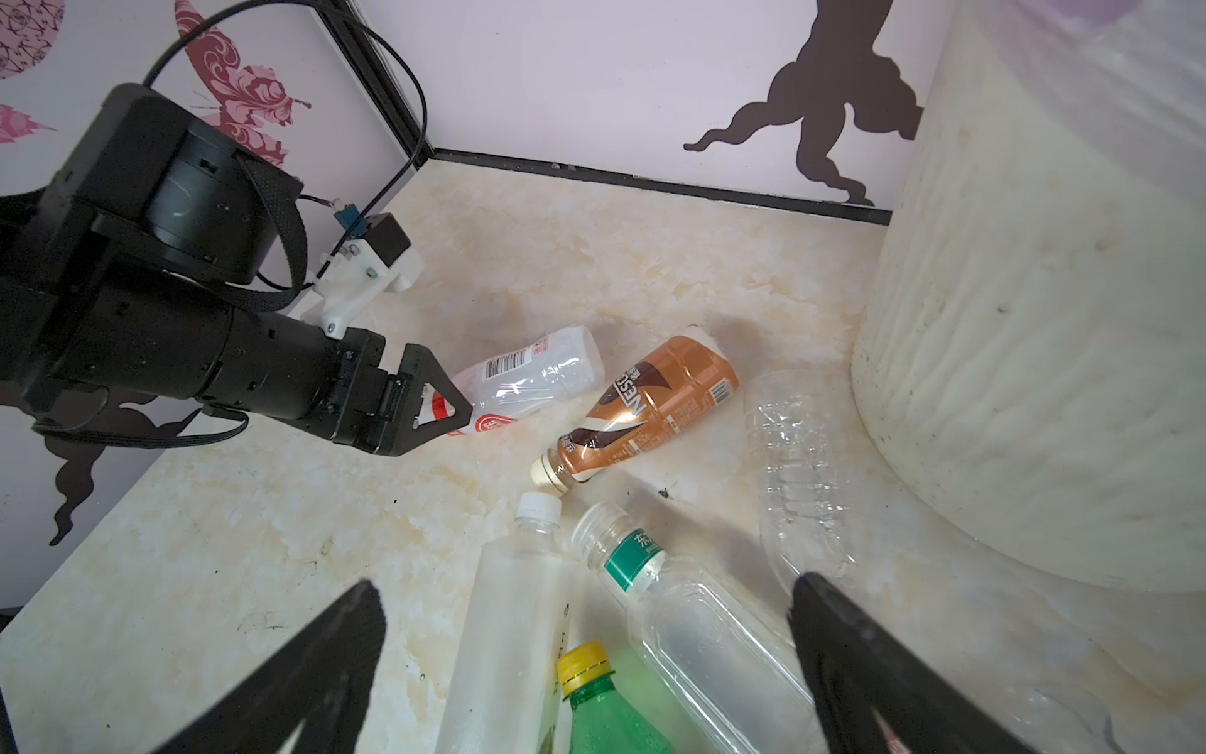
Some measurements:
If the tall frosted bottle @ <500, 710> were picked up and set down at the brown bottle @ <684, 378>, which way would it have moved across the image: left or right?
right
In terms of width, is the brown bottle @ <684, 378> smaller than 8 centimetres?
yes
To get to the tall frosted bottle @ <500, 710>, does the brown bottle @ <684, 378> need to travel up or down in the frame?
down
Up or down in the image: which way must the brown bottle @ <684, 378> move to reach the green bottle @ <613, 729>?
down
